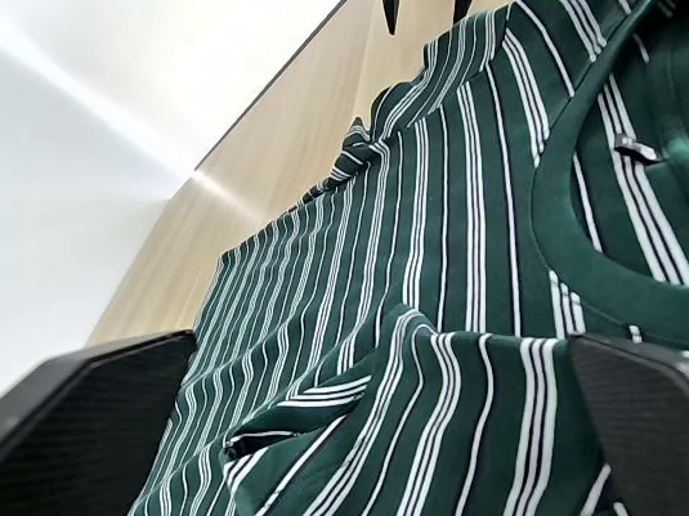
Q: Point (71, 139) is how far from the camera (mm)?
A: Seen from the camera, point (71, 139) lies at a depth of 854 mm.
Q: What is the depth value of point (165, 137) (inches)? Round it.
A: In this image, the depth of point (165, 137) is roughly 38 in.
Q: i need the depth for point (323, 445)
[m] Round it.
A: Point (323, 445) sits 0.16 m from the camera.
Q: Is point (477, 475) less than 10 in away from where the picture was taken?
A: yes
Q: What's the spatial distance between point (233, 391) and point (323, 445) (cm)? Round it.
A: A straight line from point (233, 391) to point (323, 445) would be 13 cm long.
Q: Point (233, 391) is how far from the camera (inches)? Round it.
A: The range from the camera to point (233, 391) is 11 in.
